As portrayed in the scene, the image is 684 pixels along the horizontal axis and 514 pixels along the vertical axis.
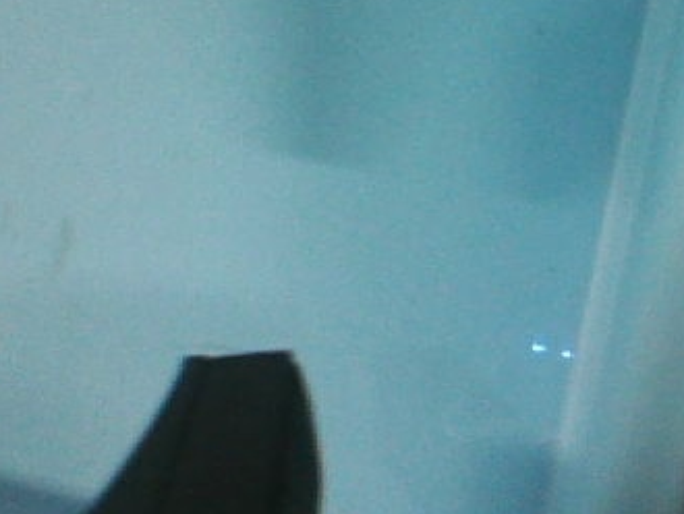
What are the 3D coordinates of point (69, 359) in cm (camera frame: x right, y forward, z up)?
(-5.3, 21.5, -2.0)

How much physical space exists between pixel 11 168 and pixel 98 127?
2.0cm

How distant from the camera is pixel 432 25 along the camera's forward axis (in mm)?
173

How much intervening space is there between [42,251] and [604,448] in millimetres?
112

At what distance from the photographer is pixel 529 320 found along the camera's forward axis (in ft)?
0.609

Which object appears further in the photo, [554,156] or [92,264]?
[92,264]

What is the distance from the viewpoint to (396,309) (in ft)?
0.638

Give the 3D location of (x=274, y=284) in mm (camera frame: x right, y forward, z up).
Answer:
(-13, 200, -5)

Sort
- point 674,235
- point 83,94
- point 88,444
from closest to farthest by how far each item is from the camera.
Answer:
point 674,235 → point 83,94 → point 88,444

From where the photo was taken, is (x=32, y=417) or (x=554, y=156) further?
(x=32, y=417)

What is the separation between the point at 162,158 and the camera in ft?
0.639

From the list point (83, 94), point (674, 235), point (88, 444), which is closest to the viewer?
point (674, 235)

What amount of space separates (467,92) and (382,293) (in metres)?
0.043

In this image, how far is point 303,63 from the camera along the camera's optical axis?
0.592ft

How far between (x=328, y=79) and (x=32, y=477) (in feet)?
0.356

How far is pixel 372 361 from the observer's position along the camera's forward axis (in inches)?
7.76

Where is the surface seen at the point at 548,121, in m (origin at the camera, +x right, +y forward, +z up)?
(0.035, 0.173, 0.023)

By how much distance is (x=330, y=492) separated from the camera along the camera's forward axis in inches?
8.18

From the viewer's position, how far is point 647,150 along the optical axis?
0.548ft

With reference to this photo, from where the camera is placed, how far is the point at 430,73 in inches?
6.93
